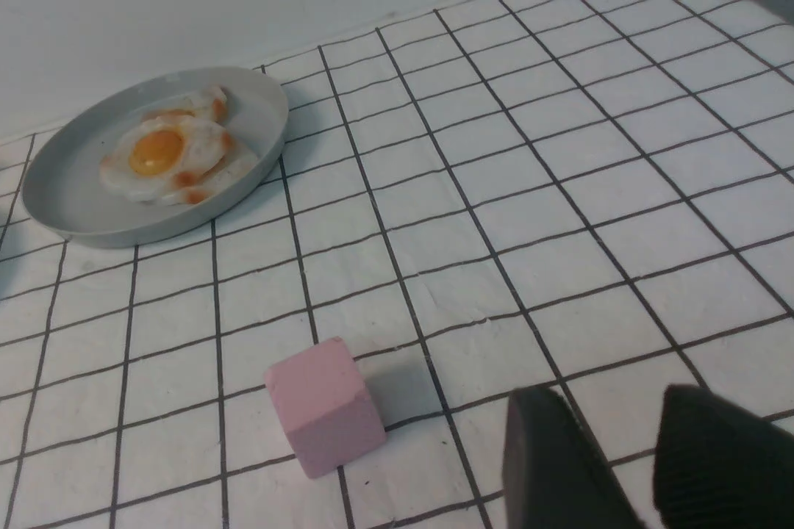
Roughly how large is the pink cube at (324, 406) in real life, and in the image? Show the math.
Real size ≈ 4.8 cm
Opposite edges: (298, 352), (350, 461)
Size in pixels = √((350 - 298)² + (461 - 352)²) = 121 px
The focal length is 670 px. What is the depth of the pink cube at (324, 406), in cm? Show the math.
Depth = focal length × real size / size in pixels = 670 × 4.8 / 121 = 26.6 cm
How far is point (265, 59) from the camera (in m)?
0.545
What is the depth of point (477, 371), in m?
0.283
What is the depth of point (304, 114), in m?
0.470
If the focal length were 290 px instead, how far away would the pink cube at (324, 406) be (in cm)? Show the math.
Depth = focal length × real size / size in pixels = 290 × 4.8 / 121 = 11.5 cm
